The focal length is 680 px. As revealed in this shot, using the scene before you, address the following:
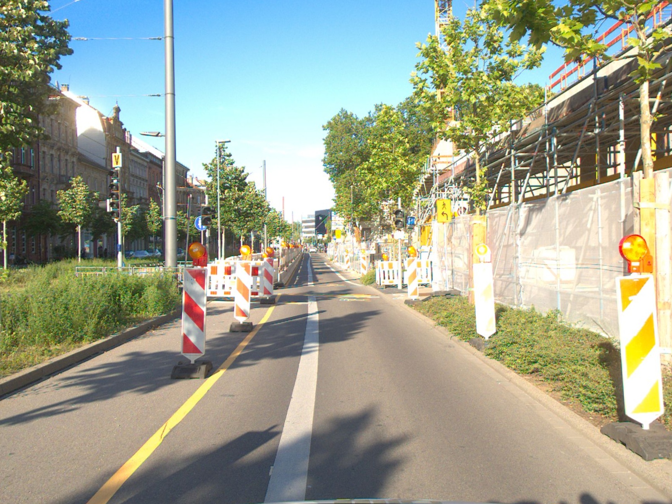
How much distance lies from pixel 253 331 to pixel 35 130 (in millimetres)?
4949

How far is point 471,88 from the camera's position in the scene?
14.8 meters

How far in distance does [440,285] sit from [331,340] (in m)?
12.1

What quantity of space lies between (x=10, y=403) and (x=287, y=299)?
563 inches

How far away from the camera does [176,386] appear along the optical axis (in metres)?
7.77

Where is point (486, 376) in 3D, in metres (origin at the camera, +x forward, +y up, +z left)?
(8.26, -1.45, -1.84)

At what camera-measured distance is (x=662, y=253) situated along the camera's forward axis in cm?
716

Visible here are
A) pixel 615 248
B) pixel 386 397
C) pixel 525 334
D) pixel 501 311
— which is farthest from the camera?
pixel 501 311

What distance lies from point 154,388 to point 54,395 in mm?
1177

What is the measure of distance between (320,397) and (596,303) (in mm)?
4916

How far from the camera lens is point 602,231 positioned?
31.1 ft

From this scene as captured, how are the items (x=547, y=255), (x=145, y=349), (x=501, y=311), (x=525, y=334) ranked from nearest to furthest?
(x=525, y=334), (x=145, y=349), (x=547, y=255), (x=501, y=311)

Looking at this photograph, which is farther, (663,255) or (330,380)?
(330,380)

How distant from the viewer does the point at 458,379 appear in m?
8.10

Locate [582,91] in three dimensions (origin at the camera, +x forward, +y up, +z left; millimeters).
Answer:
(12057, 2748, -4427)

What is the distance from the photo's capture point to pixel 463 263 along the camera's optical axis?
782 inches

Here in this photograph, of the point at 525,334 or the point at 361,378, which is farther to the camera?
the point at 525,334

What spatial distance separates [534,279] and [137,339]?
7257 mm

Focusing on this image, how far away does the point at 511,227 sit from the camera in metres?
14.0

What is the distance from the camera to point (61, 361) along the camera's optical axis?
8654 millimetres

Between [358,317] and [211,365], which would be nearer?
[211,365]

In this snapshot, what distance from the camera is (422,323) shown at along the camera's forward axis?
14435 mm

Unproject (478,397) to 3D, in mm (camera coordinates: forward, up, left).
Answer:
(7067, -1454, -1485)
